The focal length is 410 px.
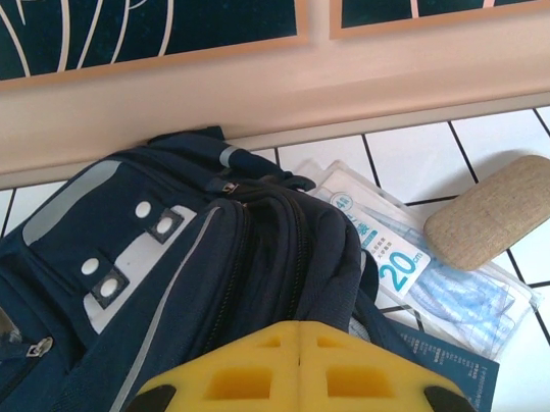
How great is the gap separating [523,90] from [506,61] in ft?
0.181

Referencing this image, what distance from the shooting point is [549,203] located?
34.5 cm

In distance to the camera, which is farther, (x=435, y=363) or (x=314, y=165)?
(x=314, y=165)

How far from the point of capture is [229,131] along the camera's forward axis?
47.8cm

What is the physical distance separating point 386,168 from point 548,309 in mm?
195

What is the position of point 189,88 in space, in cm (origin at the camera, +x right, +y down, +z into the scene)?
(-8.9, -12.3, 42.0)

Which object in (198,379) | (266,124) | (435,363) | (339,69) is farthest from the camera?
(266,124)

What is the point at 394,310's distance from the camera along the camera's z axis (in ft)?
1.141

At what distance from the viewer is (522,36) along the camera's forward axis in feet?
1.320

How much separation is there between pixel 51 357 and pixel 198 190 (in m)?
0.172

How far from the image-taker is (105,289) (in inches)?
13.29

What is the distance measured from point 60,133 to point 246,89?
21.3 centimetres

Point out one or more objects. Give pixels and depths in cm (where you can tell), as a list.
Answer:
- dark blue book (457, 375)
- navy backpack (163, 263)
- tan pencil case (500, 210): 34.2 cm
- clear bluish-white packet (429, 273)

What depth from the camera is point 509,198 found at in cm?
34.8

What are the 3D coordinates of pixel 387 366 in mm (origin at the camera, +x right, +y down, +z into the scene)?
(20, 28, 70)

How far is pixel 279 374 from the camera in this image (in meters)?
0.069

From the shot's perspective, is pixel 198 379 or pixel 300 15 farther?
pixel 300 15

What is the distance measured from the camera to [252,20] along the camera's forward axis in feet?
1.190
